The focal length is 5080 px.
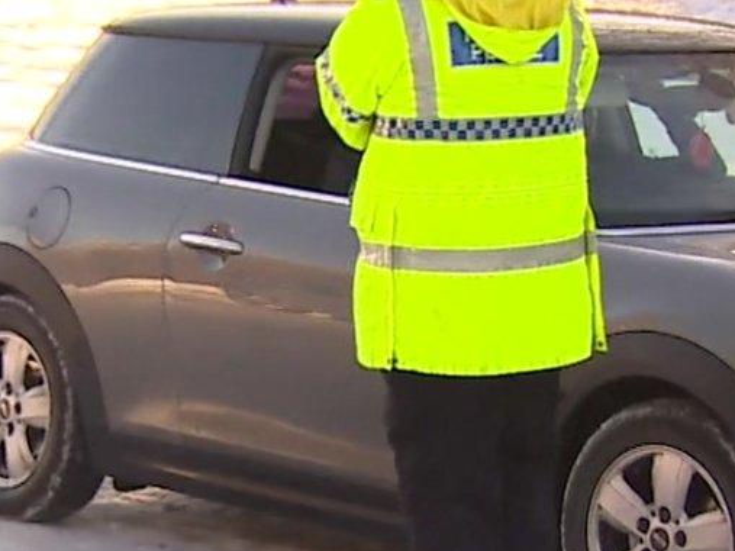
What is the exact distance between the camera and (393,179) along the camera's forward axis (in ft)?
30.8

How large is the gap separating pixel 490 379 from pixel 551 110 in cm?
52

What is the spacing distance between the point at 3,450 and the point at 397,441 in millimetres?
4611

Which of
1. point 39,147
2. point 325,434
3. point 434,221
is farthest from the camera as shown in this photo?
point 39,147

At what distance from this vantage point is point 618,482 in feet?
36.4

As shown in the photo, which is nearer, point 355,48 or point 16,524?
point 355,48

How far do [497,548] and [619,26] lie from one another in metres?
3.36

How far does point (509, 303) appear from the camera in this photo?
30.7 ft

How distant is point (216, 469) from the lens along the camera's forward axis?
1283cm

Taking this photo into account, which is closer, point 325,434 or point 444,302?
point 444,302

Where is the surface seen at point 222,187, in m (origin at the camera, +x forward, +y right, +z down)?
(13.00, -0.37, -0.22)

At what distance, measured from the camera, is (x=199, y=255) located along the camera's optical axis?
42.1 feet

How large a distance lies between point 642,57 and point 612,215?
3.01 ft

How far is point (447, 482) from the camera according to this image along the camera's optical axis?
9526 mm

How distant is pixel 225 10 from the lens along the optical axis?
1381 centimetres

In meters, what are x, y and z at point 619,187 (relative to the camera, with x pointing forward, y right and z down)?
(11.95, 0.59, -0.21)

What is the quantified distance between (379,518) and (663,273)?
117cm

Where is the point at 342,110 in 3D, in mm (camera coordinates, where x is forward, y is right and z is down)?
(9437, -46, -306)

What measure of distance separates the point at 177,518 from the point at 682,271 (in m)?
3.55

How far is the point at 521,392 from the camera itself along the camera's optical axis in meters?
9.58

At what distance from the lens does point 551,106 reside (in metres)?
9.49

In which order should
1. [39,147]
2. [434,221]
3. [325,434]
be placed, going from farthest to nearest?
[39,147] > [325,434] > [434,221]

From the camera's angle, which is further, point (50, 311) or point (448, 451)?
point (50, 311)
